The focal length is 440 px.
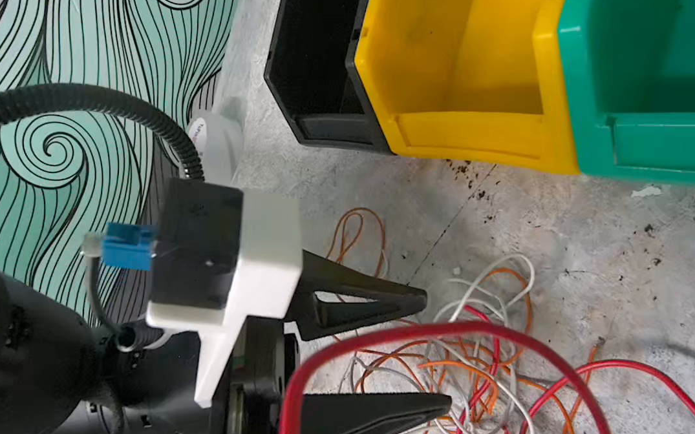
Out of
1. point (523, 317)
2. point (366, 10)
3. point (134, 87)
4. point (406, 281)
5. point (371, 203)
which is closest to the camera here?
point (523, 317)

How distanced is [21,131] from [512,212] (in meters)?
0.63

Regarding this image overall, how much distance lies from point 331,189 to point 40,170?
1.518 ft

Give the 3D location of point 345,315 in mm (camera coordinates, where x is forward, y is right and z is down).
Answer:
(245, -1, 52)

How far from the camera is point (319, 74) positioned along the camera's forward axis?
0.38 meters

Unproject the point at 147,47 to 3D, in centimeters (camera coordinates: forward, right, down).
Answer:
(63.9, -29.9, -23.7)

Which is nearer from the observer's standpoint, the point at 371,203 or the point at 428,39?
the point at 428,39

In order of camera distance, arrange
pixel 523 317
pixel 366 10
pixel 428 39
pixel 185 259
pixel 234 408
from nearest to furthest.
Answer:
pixel 185 259, pixel 234 408, pixel 523 317, pixel 366 10, pixel 428 39

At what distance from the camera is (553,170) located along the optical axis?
216 millimetres

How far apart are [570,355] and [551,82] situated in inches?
4.90

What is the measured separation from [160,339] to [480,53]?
0.823 feet

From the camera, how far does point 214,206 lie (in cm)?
13.6

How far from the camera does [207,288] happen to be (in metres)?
0.14

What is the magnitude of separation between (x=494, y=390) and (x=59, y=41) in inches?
25.76

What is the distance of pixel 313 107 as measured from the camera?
0.38m

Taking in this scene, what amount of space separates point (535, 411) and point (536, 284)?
0.200 ft

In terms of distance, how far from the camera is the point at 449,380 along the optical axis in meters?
0.27

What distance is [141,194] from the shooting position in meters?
0.68

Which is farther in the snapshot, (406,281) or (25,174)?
(25,174)

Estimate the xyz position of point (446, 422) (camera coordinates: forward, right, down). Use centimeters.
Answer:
(26.6, 5.9, 11.7)

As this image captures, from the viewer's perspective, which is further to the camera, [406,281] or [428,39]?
[406,281]

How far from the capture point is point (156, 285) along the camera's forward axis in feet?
0.44

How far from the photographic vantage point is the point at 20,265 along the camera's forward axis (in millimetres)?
594
